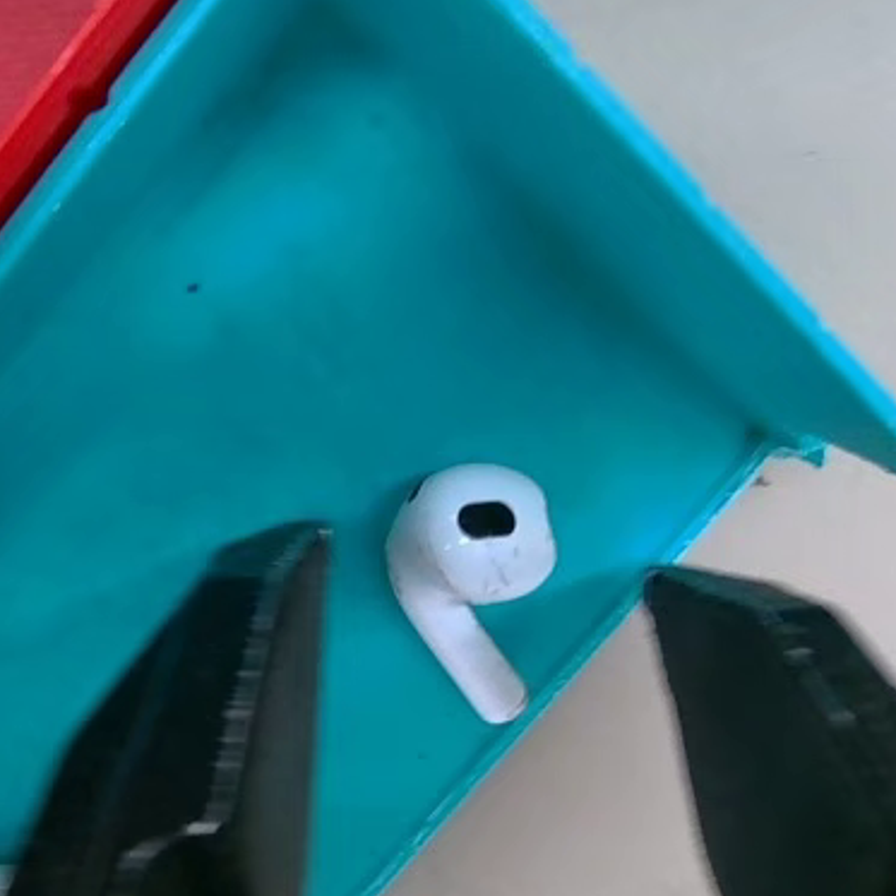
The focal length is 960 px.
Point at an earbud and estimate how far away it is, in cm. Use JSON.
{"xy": [467, 546], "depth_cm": 10.6}
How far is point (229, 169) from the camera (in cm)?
10.7
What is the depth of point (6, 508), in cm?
11.2
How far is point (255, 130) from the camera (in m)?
0.11
